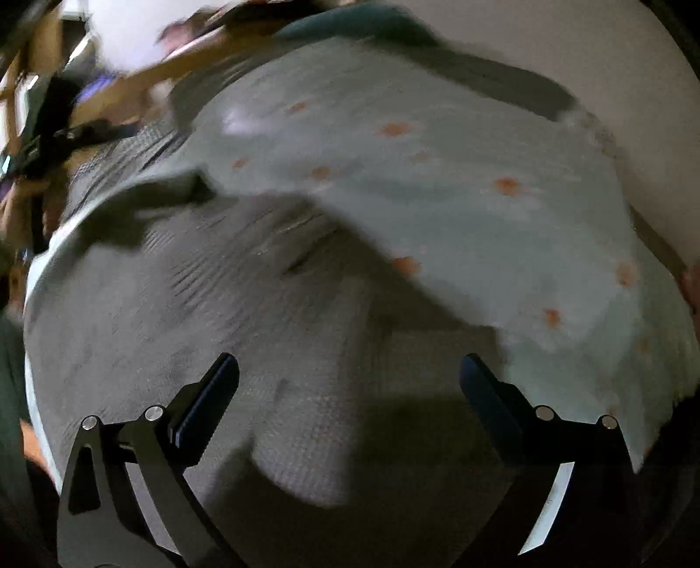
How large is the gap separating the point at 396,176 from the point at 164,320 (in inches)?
9.76

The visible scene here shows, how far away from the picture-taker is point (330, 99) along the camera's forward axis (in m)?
0.308

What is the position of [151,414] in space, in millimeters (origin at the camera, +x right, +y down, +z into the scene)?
(-64, 43, 62)

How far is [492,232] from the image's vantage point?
0.214 meters

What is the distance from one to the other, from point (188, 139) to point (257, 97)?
0.157 meters

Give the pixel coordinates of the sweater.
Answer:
(227, 306)

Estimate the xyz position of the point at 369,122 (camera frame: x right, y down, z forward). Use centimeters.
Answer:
(2.3, -18.8, 27.5)

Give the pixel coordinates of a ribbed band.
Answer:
(436, 350)

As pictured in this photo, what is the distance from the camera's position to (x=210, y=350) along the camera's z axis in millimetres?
166

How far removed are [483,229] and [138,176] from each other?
562mm

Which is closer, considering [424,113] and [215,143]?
[424,113]

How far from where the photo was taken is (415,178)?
242 mm

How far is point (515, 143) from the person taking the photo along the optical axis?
9.86 inches

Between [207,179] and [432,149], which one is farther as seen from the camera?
[207,179]

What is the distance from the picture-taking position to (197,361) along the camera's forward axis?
16.2cm

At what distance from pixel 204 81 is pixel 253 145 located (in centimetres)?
34.0

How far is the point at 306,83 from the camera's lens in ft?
1.111

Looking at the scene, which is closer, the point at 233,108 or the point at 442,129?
the point at 442,129

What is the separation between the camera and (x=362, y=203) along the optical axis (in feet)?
0.832
